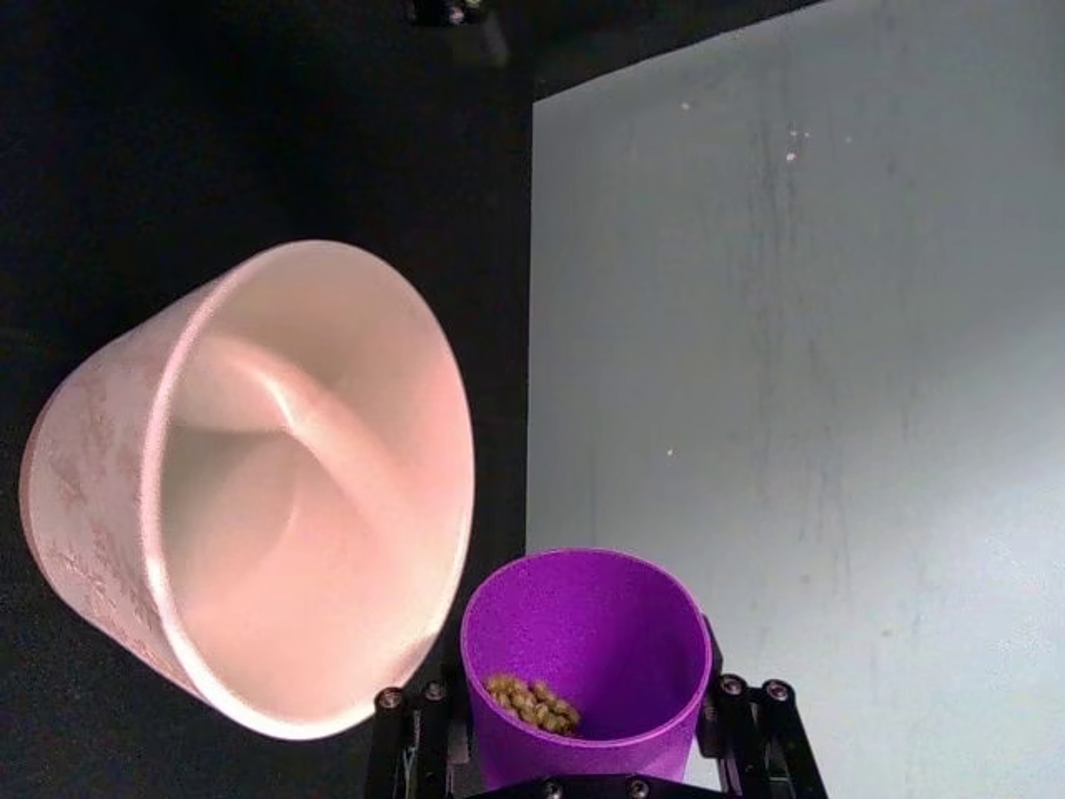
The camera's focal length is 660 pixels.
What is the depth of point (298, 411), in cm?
24.4
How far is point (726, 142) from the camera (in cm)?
74.4
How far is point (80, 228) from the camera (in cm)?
19.6
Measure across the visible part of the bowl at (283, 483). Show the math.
Actual size ≈ 13.1 cm
Edges: (106, 346), (452, 600)
Size in pixels = √((452 - 106)² + (600 - 346)²) = 429 px
